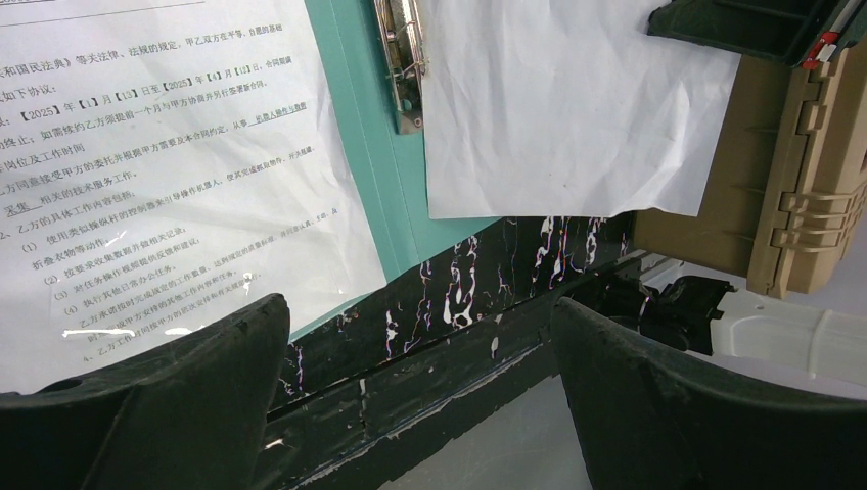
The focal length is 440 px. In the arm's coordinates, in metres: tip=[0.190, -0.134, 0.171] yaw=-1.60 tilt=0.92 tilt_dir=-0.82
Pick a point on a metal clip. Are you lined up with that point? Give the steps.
Metal clip: at (407, 36)
Going straight down, the gripper lands at: (241, 224)
Error right in the picture ≈ 0.115 m
Error up in the picture ≈ 0.111 m
Picture right, in the arm's axes = (cos(yaw), sin(yaw)) = (cos(-1.60), sin(-1.60)) = (-0.029, -1.000)
Picture up, in the arm's axes = (-sin(yaw), cos(yaw)) = (1.000, -0.029)
Move = error right × picture right + error up × picture up = 0.115 × (-0.029, -1.000) + 0.111 × (1.000, -0.029) = (0.108, -0.118) m
Target = tip + move = (0.190, -0.134) + (0.108, -0.118) = (0.298, -0.252) m
Distance to move = √(0.108² + (-0.118)²) = 0.160 m
Lined up (within 0.02 m)? 0.160 ≥ 0.02, so no
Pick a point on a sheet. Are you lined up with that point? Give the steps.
Sheet: at (576, 104)
Going straight down, the gripper lands at: (241, 224)
Error right in the picture ≈ 0.206 m
Error up in the picture ≈ 0.070 m
Picture right, in the arm's axes = (cos(yaw), sin(yaw)) = (cos(-1.60), sin(-1.60)) = (-0.029, -1.000)
Picture up, in the arm's axes = (-sin(yaw), cos(yaw)) = (1.000, -0.029)
Move = error right × picture right + error up × picture up = 0.206 × (-0.029, -1.000) + 0.070 × (1.000, -0.029) = (0.064, -0.208) m
Target = tip + move = (0.190, -0.134) + (0.064, -0.208) = (0.254, -0.342) m
Distance to move = √(0.064² + (-0.208)²) = 0.218 m
Lined up (within 0.02 m)? 0.218 ≥ 0.02, so no
